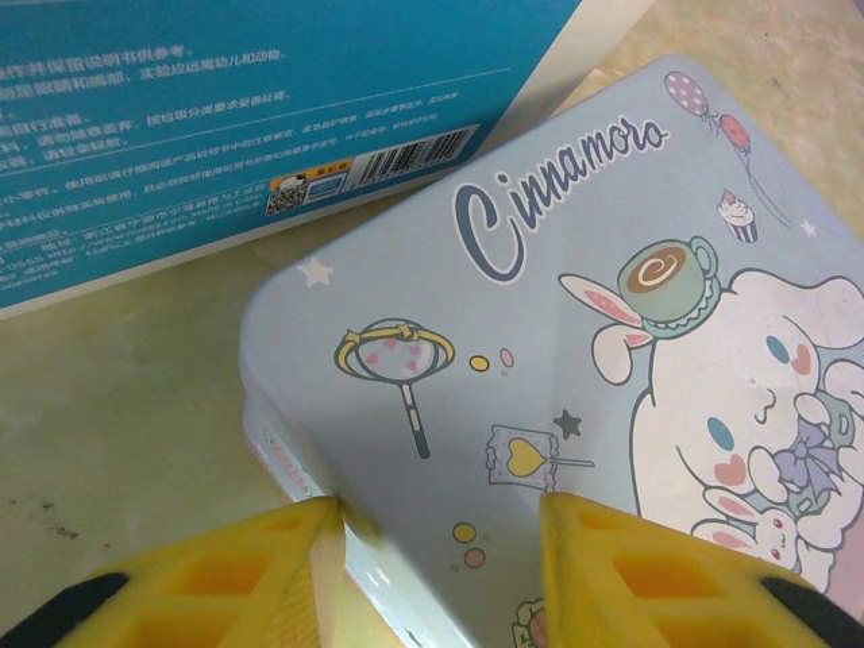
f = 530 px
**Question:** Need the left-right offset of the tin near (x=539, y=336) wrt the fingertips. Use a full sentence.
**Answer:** The left/right displacement of the tin near (x=539, y=336) relative to the tool tip is 0.020 m to the right.

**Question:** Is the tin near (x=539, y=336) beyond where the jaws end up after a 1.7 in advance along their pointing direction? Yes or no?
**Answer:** no

